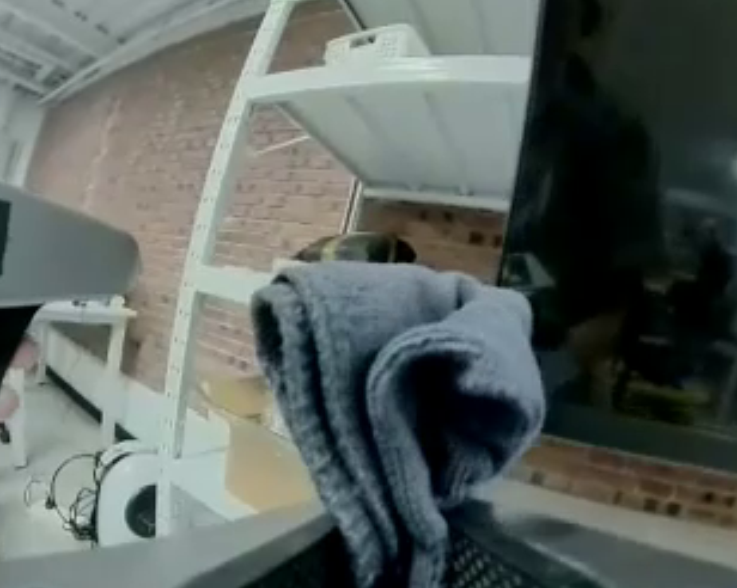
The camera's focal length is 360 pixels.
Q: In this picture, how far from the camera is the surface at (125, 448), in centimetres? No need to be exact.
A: about 104 cm
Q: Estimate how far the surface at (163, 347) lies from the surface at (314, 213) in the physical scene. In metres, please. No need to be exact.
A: about 1.05 m
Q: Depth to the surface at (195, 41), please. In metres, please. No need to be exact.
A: about 2.03 m
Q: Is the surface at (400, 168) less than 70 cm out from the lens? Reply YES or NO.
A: NO
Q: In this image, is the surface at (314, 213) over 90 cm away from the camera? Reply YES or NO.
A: YES
